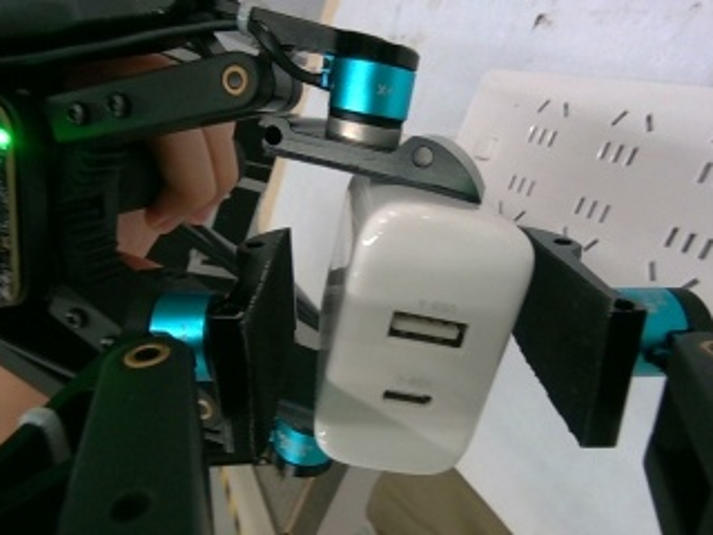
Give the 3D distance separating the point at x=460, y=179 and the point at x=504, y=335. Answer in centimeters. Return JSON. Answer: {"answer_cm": 2.4}
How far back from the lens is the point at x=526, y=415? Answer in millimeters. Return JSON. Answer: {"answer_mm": 249}
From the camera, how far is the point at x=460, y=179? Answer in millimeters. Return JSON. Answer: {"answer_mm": 73}
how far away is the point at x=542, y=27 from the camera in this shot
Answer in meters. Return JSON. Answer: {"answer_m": 0.284}
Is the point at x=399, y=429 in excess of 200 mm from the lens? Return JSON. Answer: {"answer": false}
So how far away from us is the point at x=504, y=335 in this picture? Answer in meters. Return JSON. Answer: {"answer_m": 0.068}
